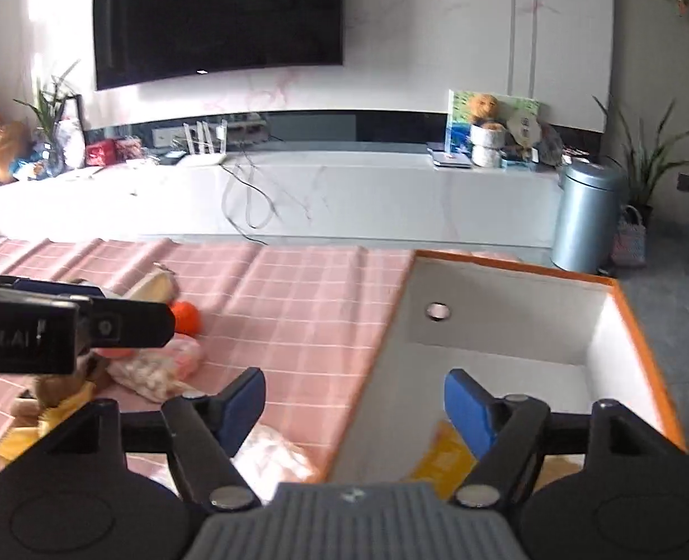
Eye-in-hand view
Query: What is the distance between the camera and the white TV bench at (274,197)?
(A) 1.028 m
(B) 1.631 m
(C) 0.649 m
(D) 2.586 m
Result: (B)
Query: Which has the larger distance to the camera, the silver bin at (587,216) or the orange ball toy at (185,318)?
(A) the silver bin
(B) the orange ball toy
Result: (A)
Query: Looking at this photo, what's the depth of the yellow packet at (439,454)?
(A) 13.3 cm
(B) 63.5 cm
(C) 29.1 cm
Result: (C)
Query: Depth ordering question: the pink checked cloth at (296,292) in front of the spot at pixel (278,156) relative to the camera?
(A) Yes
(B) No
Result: (A)
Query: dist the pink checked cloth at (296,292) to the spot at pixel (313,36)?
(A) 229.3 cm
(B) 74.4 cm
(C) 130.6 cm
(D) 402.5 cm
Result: (C)
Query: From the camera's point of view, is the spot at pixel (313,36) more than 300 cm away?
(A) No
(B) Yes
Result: (A)
